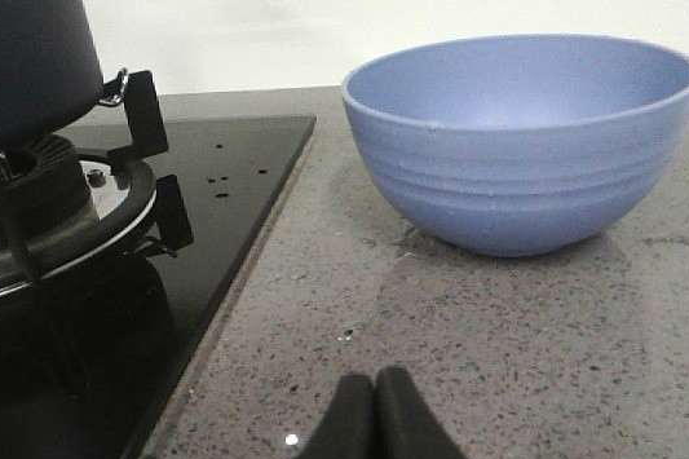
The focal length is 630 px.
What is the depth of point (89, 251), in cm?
29.8
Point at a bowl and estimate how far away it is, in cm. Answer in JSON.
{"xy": [512, 145], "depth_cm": 21.4}
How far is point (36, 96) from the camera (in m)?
0.269
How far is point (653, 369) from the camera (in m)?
0.214
